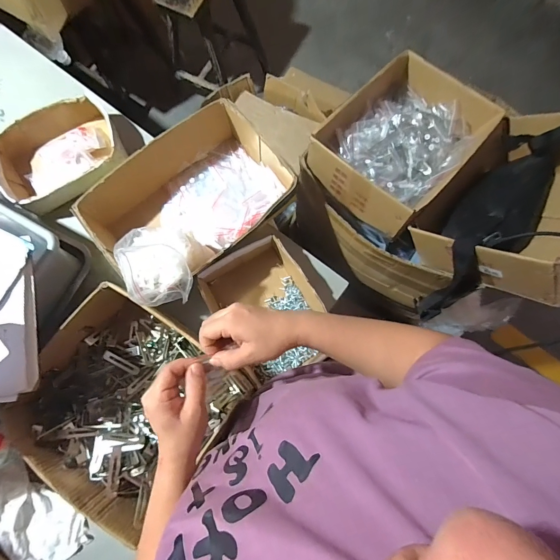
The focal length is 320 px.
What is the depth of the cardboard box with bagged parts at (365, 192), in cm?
63.8
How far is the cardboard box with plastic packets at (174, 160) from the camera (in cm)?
61.4
